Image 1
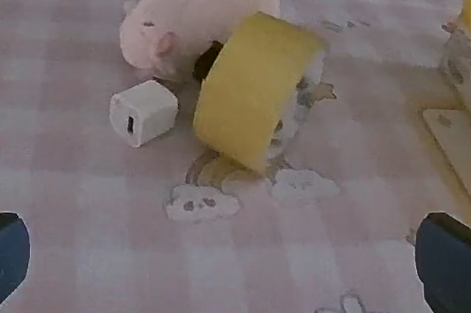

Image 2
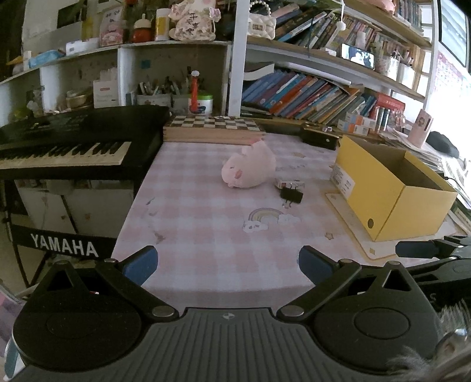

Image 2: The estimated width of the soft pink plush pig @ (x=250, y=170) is 8 cm.
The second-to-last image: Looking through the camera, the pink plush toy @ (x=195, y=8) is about 37 cm away.
